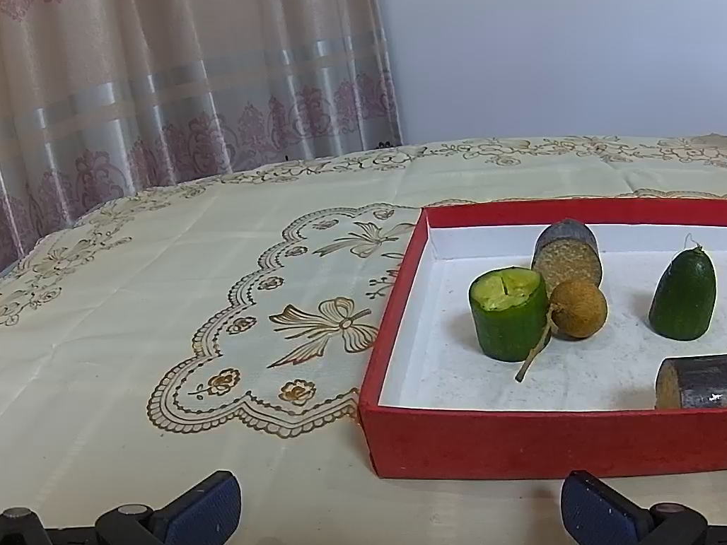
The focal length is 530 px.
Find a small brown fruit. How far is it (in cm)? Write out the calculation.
Position in the image: (577, 302)
Edges: (575, 279), (583, 338)
Span in pixels = √((583 − 575)² + (338 − 279)²) = 60 px
Physical span ≈ 2.6 cm
Distance from the camera = focal length × physical span ÷ span in pixels = 530 × 2.6 ÷ 60 = 23.0 cm
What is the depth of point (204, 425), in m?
0.222
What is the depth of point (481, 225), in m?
0.310
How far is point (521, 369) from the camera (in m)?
0.220
